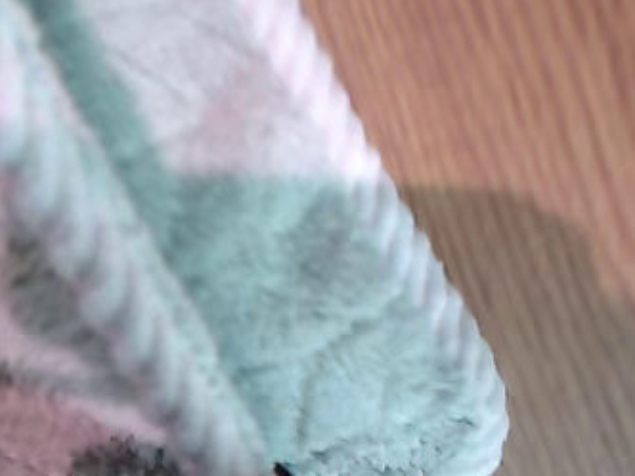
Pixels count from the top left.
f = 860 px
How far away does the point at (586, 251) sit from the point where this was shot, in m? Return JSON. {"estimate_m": 0.17}
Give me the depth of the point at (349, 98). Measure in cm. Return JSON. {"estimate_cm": 15}
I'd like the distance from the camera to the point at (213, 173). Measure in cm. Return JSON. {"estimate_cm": 14}
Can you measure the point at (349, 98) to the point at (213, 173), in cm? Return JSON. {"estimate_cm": 3}
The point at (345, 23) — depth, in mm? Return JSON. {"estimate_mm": 154}
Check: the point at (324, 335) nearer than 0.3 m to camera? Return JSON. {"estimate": true}
